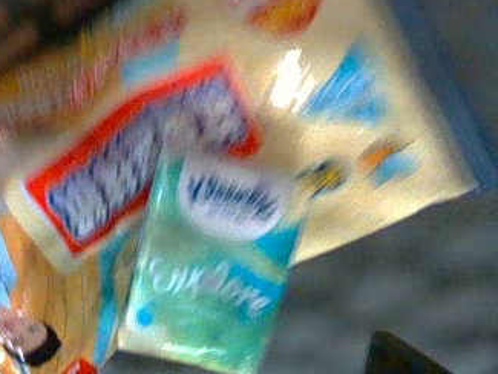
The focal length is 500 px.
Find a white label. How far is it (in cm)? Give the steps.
Pixel: (232, 200)
Endpoints: (178, 186), (280, 219)
Size in pixels = √((280 - 178)² + (219 - 186)²) = 107 px
Real size ≈ 3.5 cm
Depth = focal length · real size / size in pixels = 500 · 3.5 / 107 = 16.4 cm
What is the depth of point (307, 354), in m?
0.215
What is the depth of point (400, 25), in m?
0.176
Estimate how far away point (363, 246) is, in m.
0.206
